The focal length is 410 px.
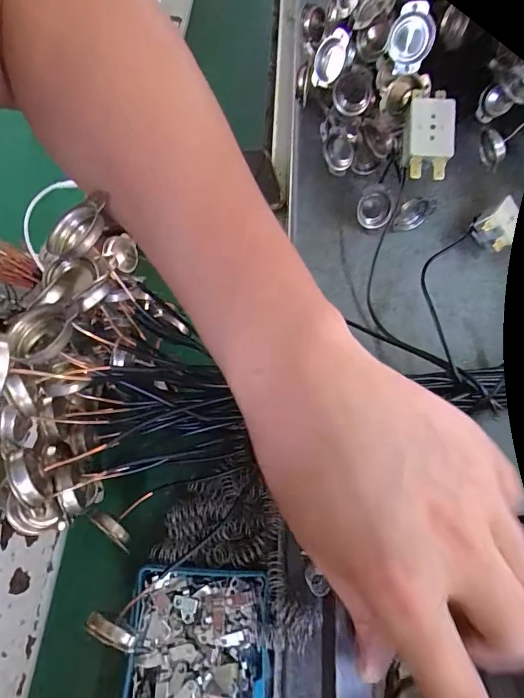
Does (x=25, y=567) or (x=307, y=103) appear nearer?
(x=25, y=567)

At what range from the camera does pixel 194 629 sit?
8.58 inches

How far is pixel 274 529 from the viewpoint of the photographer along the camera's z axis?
22.8 cm

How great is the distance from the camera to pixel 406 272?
1.036ft

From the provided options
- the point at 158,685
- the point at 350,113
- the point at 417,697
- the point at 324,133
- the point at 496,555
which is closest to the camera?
the point at 496,555

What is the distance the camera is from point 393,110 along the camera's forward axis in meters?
0.296

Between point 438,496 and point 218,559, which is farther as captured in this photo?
point 218,559

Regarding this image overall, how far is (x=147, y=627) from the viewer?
0.216m

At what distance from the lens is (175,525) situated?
236mm

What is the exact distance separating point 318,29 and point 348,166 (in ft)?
0.590

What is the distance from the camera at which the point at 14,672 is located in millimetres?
215

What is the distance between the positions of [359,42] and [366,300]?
21.1 centimetres

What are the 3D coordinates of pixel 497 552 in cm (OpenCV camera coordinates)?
(7.8, 6.8, 13.7)

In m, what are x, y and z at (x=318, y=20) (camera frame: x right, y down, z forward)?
(0.055, -0.319, 0.400)

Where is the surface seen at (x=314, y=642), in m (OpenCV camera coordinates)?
(0.026, 0.145, 0.204)

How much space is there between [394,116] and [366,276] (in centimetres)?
11.5

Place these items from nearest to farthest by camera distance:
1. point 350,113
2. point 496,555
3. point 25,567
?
point 496,555
point 25,567
point 350,113

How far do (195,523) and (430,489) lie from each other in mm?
148

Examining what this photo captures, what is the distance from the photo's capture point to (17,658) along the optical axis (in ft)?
0.715

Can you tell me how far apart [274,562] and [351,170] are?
308 millimetres

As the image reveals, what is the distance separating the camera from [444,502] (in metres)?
0.137

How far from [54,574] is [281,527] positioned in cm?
13.4

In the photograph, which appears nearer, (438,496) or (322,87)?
(438,496)
